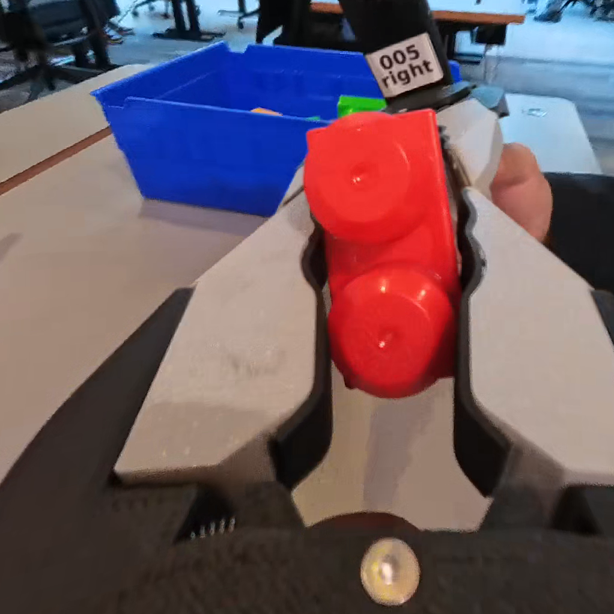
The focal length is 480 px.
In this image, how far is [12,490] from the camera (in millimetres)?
73

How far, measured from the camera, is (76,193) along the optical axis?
50.0 centimetres

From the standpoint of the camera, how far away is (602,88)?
2.871 m

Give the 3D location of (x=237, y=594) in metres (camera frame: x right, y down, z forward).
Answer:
(-0.006, 0.027, 0.055)

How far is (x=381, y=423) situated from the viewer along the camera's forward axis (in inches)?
10.79

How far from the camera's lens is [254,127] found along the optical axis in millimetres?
375

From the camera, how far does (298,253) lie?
10.4 cm

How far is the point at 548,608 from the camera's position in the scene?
0.049 m

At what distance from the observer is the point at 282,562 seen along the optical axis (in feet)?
0.185

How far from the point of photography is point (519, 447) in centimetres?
6.6
